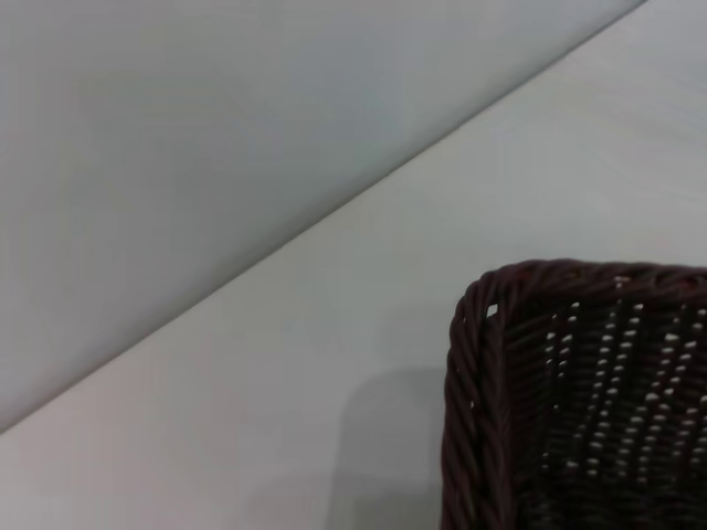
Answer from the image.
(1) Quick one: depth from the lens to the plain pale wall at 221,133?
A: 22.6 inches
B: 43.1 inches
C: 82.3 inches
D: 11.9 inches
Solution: D
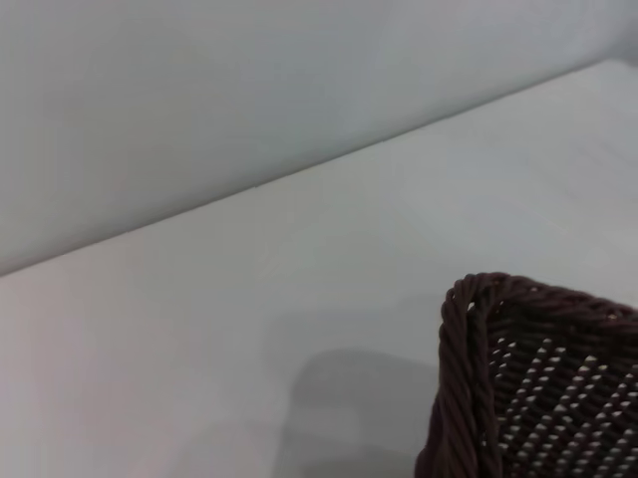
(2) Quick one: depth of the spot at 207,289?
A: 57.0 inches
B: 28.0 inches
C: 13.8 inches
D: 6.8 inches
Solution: C
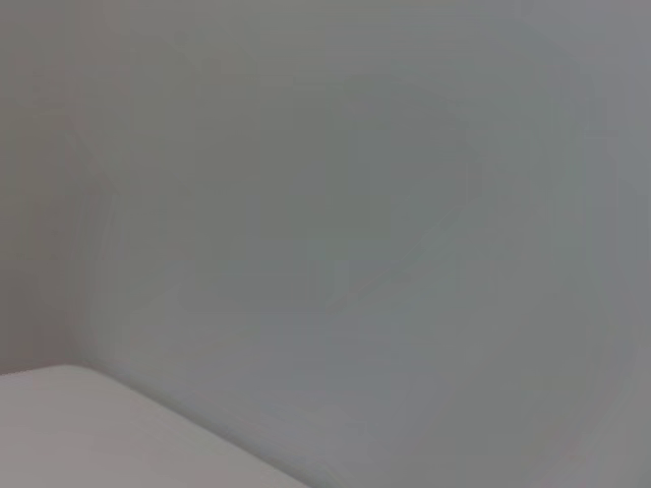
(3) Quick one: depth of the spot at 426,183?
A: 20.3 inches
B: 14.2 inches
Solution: B
